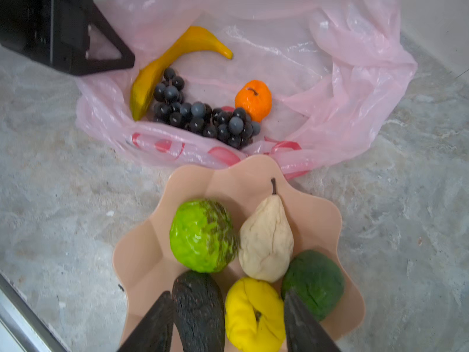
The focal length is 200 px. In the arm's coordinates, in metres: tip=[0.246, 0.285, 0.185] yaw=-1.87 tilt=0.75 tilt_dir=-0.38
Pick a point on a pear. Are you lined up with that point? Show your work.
Pear: pixel (266, 240)
Where the gripper would land, going straight down: (217, 274)
Error right in the picture ≈ 0.050 m
Error up in the picture ≈ 0.030 m
Picture right, in the arm's axes = (cos(yaw), sin(yaw)) = (cos(-1.87), sin(-1.87)) = (-0.295, -0.956)
Picture up, in the arm's axes = (-sin(yaw), cos(yaw)) = (0.956, -0.295)
Move = error right * picture right + error up * picture up = 0.050 * (-0.295, -0.956) + 0.030 * (0.956, -0.295) = (0.014, -0.057) m
Target = tip + move = (0.246, 0.285) + (0.014, -0.057) = (0.260, 0.228) m
Length of the move = sqrt(0.014^2 + (-0.057)^2) = 0.059 m
Lined up (within 0.02 m)? 0.059 >= 0.02, so no
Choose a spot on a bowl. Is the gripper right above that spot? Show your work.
Bowl: pixel (315, 213)
Where the gripper would land, going straight down: (217, 274)
Error right in the picture ≈ 0.116 m
Error up in the picture ≈ 0.060 m
Picture right, in the arm's axes = (cos(yaw), sin(yaw)) = (cos(-1.87), sin(-1.87)) = (-0.295, -0.956)
Picture up, in the arm's axes = (-sin(yaw), cos(yaw)) = (0.956, -0.295)
Move = error right * picture right + error up * picture up = 0.116 * (-0.295, -0.956) + 0.060 * (0.956, -0.295) = (0.023, -0.129) m
Target = tip + move = (0.246, 0.285) + (0.023, -0.129) = (0.269, 0.156) m
Length of the move = sqrt(0.023^2 + (-0.129)^2) = 0.131 m
Lined up (within 0.02 m)? 0.131 >= 0.02, so no
